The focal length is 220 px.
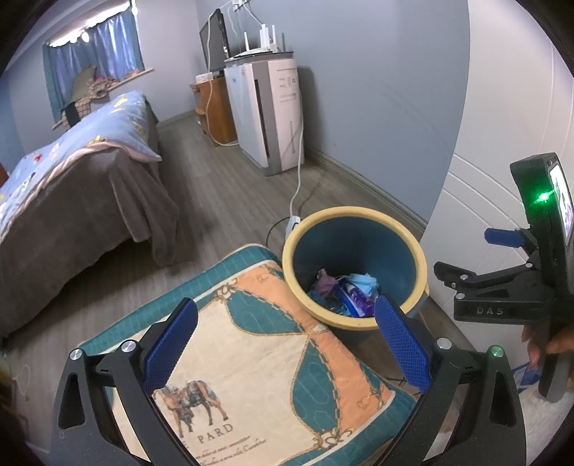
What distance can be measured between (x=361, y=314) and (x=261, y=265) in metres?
0.245

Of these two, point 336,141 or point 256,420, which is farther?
point 336,141

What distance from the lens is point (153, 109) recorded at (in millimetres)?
2213

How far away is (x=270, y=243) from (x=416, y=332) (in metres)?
0.710

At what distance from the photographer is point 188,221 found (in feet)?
2.964

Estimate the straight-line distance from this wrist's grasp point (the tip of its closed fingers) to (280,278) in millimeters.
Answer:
261

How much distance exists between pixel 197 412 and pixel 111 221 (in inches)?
25.17

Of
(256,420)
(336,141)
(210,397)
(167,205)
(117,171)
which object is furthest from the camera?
(336,141)

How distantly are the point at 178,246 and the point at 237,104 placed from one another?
0.756 metres

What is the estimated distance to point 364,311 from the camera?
446mm

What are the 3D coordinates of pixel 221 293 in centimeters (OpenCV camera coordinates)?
(-11.8, 10.0, 37.1)

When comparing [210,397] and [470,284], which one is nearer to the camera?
[470,284]

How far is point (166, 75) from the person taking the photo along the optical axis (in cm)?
200.1

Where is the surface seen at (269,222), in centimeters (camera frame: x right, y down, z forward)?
(-7.1, -5.6, 84.8)

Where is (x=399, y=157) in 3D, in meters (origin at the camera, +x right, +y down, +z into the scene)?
(0.382, -0.271, 0.653)

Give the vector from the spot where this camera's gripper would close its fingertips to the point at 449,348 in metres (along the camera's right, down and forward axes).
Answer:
(0.061, 0.007, -0.072)

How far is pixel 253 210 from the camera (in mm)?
907

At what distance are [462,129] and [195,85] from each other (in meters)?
1.538

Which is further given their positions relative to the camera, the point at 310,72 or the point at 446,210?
the point at 310,72

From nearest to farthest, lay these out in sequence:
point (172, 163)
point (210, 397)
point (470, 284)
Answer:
point (470, 284) < point (210, 397) < point (172, 163)

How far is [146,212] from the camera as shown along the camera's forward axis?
0.623 m

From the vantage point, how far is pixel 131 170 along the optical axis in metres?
0.568

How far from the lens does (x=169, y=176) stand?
1.236 meters

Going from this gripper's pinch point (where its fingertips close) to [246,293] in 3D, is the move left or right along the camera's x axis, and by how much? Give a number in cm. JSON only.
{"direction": "left", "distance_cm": 7.0}

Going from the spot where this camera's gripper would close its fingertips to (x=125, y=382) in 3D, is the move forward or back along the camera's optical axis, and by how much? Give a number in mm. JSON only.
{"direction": "back", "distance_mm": 86}

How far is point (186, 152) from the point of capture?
1483mm

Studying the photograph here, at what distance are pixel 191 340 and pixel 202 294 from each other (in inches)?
3.42
